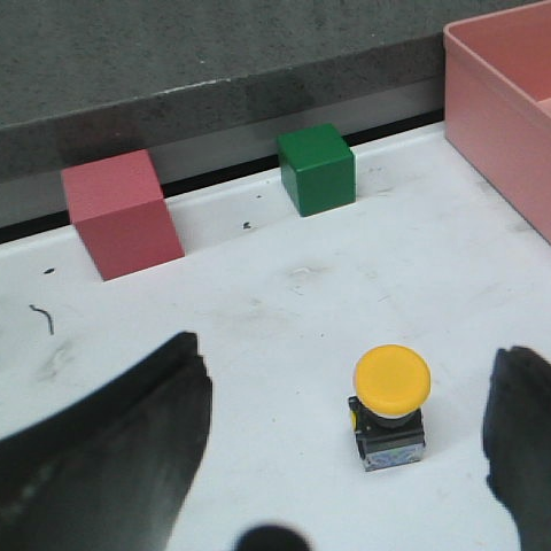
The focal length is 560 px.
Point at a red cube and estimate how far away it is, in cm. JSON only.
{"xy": [118, 211], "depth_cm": 37.1}
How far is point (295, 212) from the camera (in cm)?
45.8
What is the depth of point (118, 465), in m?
0.08
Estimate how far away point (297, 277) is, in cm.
41.2
